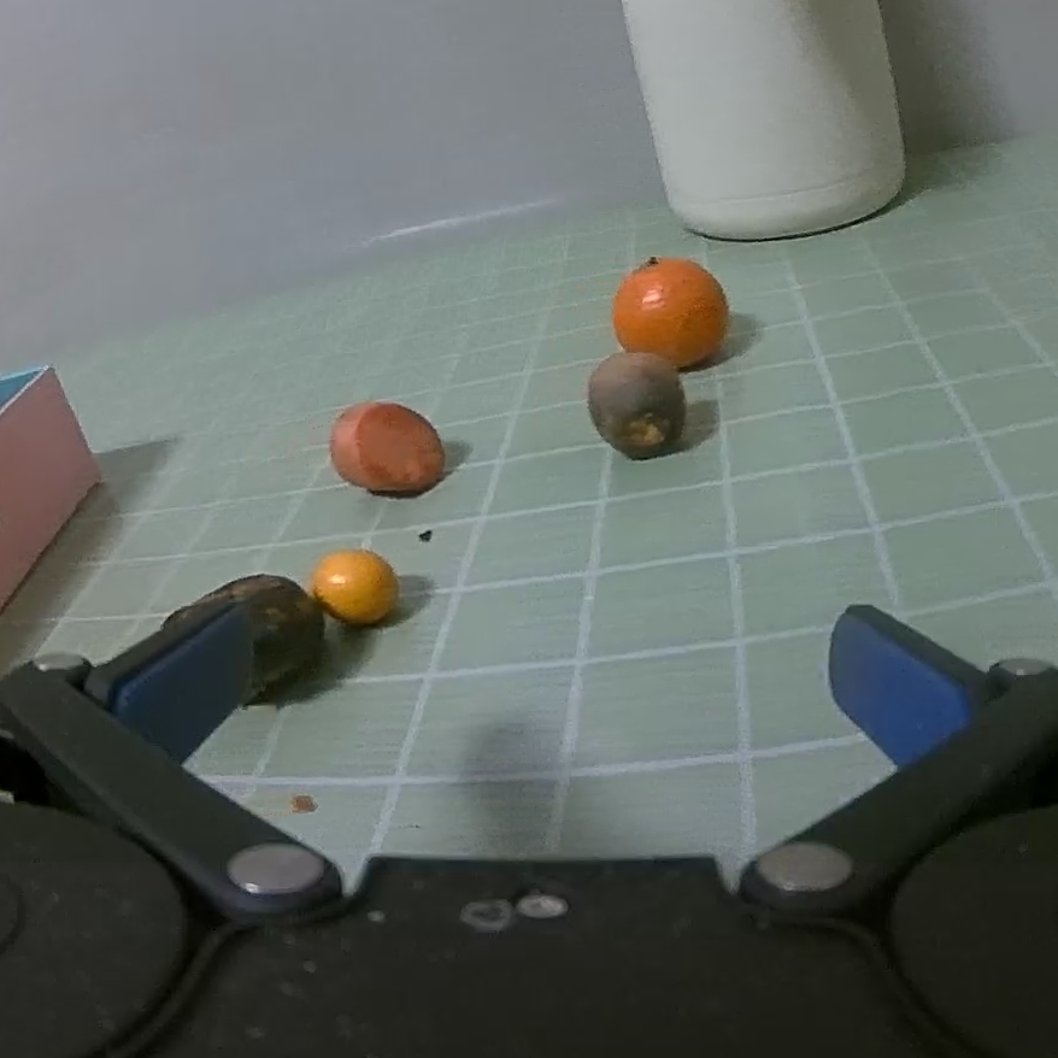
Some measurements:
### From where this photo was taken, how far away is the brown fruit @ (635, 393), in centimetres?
The depth is 26.3 centimetres.

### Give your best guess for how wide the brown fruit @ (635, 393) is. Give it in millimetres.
Close to 29 millimetres.

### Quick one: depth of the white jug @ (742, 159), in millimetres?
That's 402 millimetres.

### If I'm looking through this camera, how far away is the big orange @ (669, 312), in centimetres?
30.7 centimetres from the camera.

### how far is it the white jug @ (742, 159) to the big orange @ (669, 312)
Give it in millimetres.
Around 135 millimetres, point to point.

